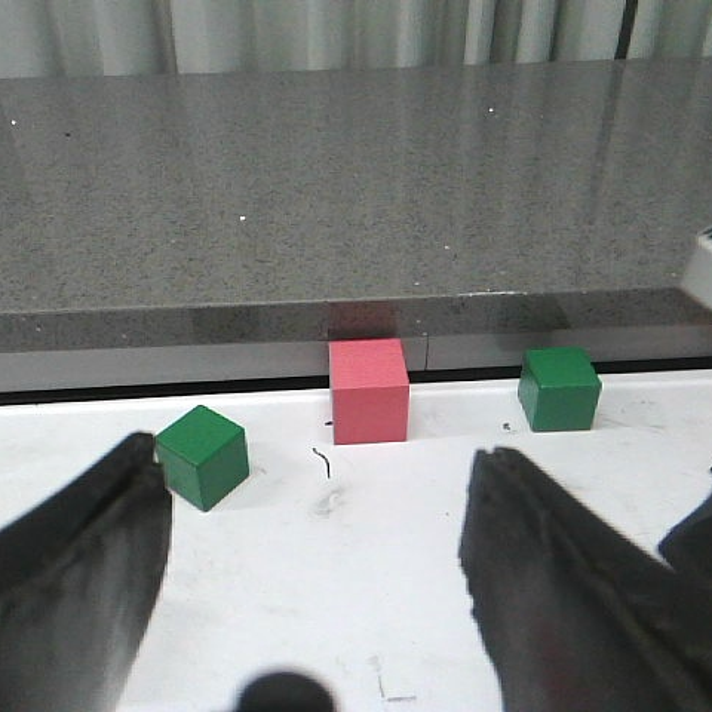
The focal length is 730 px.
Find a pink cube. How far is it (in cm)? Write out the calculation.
Location: (367, 367)
Edge pixels: (367, 341), (372, 441)
Apparent span = sqrt((372 - 367)^2 + (441 - 341)^2) = 100 px
Physical span ≈ 8.1 cm
Distance = focal length * physical span / apparent span = 730 * 8.1 / 100 = 59.1 cm
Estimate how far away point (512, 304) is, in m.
0.595
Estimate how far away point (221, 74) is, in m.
1.091
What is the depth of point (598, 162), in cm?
79.4
